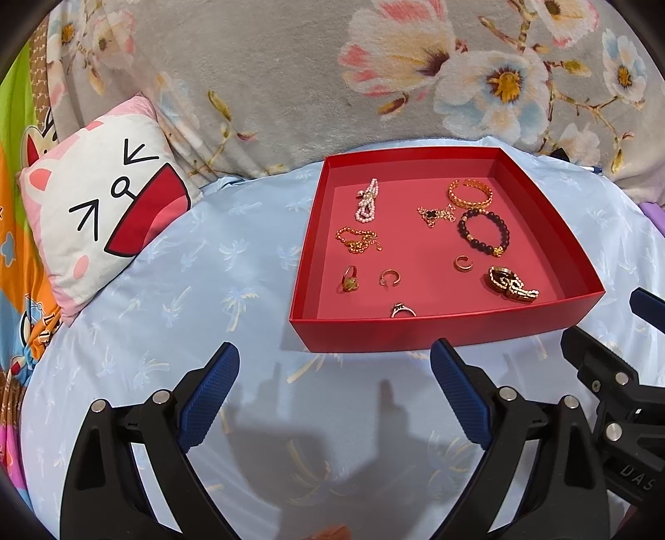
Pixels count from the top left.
real distance the surface at (462,127) to the surface at (294,437): 47.0 centimeters
the surface at (382,122) observed depth: 36.4 centimeters
the surface at (192,175) vs the surface at (294,437) depth delta: 33.6 centimeters
the surface at (462,127) minus the surface at (520,264) depth: 14.4 centimeters
camera depth of the surface at (263,239): 29.4 centimeters
